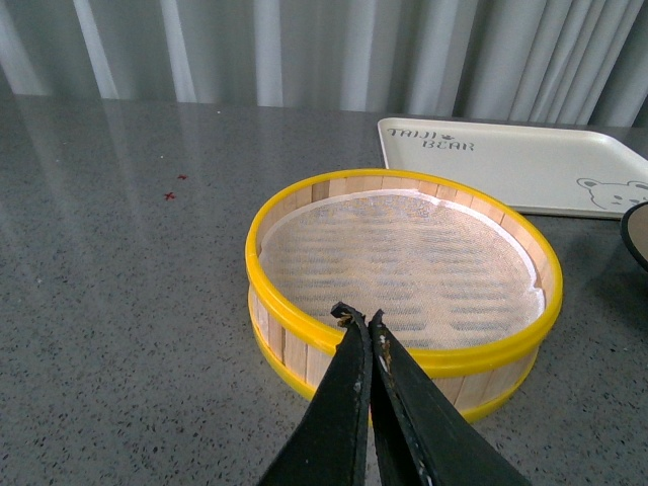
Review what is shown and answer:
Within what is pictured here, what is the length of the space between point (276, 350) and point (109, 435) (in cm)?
10.4

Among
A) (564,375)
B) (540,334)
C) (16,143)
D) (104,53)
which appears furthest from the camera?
(104,53)

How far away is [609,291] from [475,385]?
21.8cm

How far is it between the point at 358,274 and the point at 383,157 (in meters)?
0.302

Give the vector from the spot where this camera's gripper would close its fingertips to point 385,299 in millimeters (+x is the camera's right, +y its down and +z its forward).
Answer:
(36, 15, 189)

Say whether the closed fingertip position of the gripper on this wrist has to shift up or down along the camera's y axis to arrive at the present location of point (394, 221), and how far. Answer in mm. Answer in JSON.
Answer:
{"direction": "up", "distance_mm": 47}

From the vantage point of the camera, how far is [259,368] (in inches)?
10.54

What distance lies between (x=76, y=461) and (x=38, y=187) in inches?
13.94

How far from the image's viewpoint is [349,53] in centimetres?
67.2

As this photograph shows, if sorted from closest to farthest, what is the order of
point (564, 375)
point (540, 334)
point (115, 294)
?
point (540, 334), point (564, 375), point (115, 294)

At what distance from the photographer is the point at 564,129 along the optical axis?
68.8 centimetres

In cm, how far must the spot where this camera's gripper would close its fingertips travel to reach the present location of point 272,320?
14.3

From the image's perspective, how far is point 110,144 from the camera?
56.3 cm

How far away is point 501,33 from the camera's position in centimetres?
62.9

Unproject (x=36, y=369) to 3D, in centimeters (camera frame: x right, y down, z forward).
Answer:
(-18.6, 7.8, 26.0)

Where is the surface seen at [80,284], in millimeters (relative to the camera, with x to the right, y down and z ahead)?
(-197, 28, 326)

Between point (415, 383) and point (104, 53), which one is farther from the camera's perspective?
point (104, 53)

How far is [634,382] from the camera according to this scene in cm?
27.2

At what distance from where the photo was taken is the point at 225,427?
23.3 cm

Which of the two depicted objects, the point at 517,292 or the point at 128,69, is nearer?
the point at 517,292

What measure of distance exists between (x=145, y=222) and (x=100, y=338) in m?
0.154

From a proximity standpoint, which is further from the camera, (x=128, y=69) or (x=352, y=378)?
(x=128, y=69)

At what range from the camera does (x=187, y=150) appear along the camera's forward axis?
554mm

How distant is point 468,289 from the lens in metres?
0.298

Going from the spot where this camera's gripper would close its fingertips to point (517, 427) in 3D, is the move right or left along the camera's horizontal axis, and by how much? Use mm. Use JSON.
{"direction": "right", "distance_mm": 108}

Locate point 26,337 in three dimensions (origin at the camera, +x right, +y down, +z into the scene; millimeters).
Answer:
(-207, 62, 280)

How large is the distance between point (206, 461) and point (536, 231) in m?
0.266
